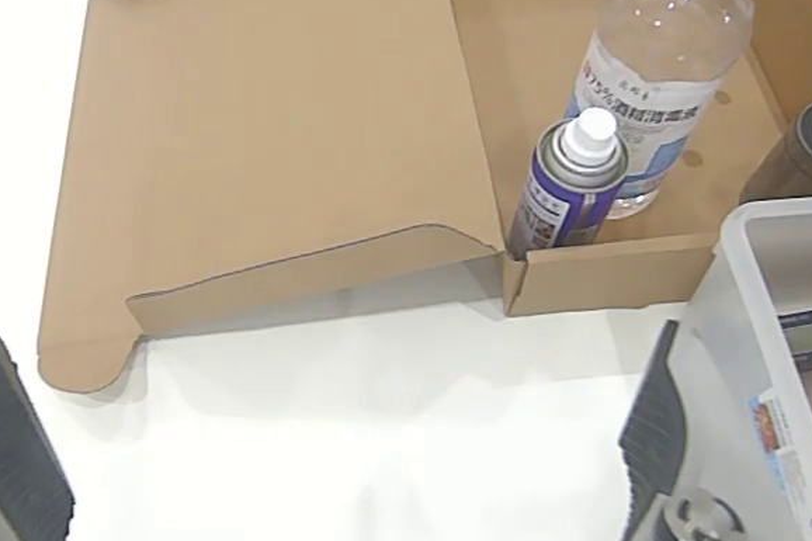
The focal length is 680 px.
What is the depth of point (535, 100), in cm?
44.9
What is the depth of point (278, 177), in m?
0.397
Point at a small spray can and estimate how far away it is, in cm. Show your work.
Location: (580, 159)
Edge pixels: (530, 174), (613, 200)
Size in the image = √((613 - 530)² + (200 - 174)²) = 87 px
Physical size ≈ 4.1 cm
Depth = focal length · physical size / size in the image = 680 · 4.1 / 87 = 32.0 cm
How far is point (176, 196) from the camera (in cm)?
41.8
